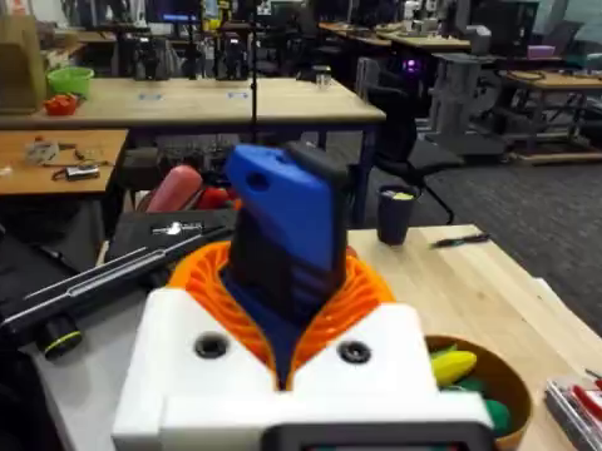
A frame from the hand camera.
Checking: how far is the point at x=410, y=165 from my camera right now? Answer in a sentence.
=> The photo places the point at x=410, y=165 at a depth of 8.3 ft.
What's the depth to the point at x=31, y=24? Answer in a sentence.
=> In camera coordinates, the point at x=31, y=24 has a depth of 6.7 ft.
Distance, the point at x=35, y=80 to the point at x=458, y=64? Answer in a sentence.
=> The point at x=35, y=80 and the point at x=458, y=64 are 10.6 ft apart.
